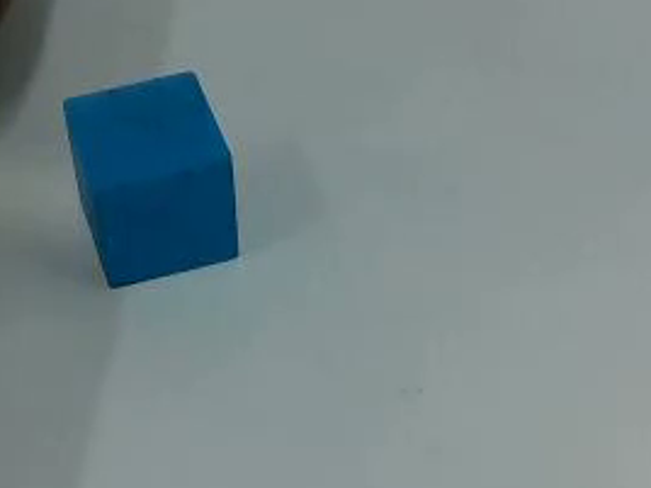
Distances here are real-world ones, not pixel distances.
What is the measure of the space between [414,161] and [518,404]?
0.12 metres

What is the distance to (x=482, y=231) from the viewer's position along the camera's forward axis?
1.773ft

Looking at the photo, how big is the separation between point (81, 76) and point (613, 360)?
246 mm

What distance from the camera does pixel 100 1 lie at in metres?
0.64

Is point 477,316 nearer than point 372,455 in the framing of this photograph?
No

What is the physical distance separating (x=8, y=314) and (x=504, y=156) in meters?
0.20

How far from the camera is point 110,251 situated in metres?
0.51

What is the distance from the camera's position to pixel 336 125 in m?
0.58

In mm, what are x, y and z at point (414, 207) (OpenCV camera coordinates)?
(33, -13, 550)

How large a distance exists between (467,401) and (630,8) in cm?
22.2

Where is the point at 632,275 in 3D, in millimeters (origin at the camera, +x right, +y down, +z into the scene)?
(107, 11, 524)

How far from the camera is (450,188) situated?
55.7cm

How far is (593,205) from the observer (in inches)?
21.64

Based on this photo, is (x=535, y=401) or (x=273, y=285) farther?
(x=273, y=285)

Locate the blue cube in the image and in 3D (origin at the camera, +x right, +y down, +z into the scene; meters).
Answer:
(151, 178), at (-0.058, -0.022, 0.492)

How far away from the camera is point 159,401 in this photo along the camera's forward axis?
48.6 centimetres

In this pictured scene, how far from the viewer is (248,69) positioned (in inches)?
23.87

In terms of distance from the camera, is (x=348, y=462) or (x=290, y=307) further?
(x=290, y=307)
